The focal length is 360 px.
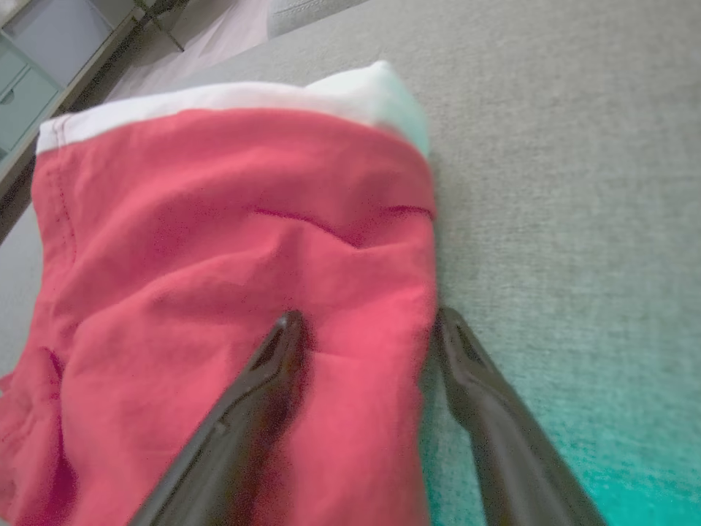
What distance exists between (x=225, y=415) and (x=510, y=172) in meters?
0.10

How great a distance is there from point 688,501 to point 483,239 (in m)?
0.07

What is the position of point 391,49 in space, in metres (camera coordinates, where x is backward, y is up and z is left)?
(-0.187, 0.107, -0.021)

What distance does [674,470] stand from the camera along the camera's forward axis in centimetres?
6.2

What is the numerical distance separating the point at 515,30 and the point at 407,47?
5.2 centimetres

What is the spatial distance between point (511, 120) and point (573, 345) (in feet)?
0.26

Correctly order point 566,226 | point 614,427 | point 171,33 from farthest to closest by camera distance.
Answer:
point 171,33, point 566,226, point 614,427

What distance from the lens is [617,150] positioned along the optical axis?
0.10m

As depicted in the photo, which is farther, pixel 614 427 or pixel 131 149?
pixel 131 149

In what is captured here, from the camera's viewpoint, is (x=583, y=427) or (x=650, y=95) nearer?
(x=583, y=427)

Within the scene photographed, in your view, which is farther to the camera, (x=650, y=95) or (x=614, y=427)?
(x=650, y=95)

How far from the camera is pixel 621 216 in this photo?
3.52 inches

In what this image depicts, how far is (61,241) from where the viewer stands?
13.6cm

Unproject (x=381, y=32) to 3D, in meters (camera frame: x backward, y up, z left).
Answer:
(-0.204, 0.125, -0.017)

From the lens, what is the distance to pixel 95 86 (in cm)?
231.9

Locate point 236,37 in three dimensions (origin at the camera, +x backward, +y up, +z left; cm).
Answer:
(-155.4, 92.4, 46.5)

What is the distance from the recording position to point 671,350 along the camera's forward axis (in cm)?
7.1

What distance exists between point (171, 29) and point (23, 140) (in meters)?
1.01

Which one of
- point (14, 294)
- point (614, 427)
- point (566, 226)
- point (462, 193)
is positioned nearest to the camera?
point (614, 427)

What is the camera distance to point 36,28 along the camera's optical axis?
1.75 m

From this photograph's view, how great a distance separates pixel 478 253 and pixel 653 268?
41 mm

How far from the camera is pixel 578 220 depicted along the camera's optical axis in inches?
3.69

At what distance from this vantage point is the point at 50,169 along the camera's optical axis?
0.14 metres
